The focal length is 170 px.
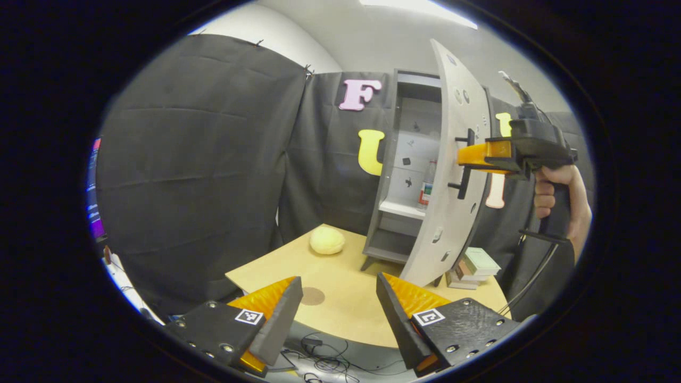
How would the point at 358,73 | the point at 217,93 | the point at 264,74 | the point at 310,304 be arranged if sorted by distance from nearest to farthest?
the point at 310,304
the point at 217,93
the point at 264,74
the point at 358,73

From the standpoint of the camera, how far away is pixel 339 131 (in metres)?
1.093

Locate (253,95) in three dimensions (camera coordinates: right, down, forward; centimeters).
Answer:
(-55.4, -71.2, 81.0)

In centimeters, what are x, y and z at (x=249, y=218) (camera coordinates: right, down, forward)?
(-61.0, 19.1, 102.3)

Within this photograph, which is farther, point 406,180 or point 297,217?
point 297,217

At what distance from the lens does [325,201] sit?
117.8 centimetres

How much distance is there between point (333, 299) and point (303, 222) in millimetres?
797

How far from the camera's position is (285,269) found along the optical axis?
25.04 inches

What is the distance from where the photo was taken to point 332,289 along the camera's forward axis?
1.861ft

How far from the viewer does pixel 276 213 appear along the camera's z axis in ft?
3.948

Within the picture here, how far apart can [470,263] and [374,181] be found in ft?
2.566

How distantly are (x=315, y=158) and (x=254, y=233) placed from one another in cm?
74.9

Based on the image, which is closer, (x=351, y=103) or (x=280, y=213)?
(x=351, y=103)

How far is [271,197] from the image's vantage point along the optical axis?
1145 mm

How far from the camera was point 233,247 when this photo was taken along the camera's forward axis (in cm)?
93.5

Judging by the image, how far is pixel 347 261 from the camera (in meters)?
0.775

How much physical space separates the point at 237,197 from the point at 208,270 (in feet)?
2.063

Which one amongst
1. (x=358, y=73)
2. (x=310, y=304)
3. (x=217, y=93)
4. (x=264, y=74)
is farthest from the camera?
(x=358, y=73)

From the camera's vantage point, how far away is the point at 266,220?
1.146 m

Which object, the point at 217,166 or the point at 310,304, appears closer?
the point at 310,304

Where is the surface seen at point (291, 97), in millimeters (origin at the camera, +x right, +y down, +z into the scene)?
(-371, -828, 1063)

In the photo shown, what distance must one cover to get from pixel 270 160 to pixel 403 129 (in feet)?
2.845

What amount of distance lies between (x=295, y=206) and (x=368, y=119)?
2.887 ft
